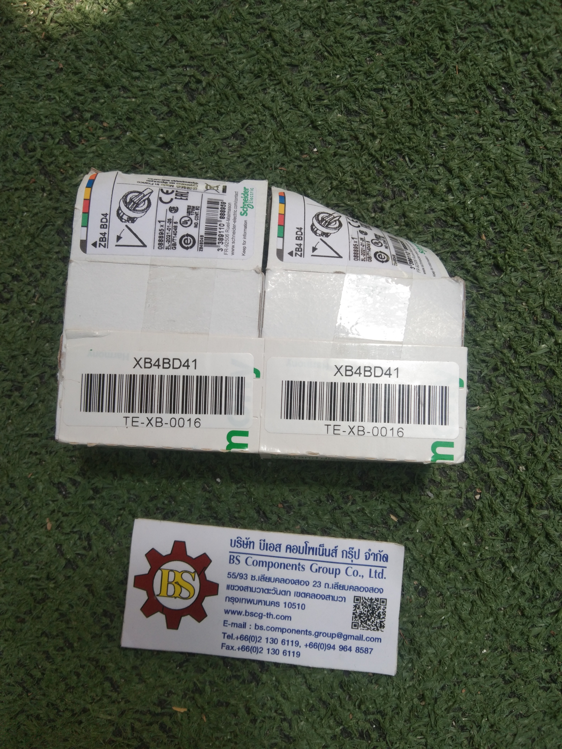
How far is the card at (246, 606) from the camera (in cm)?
21.4
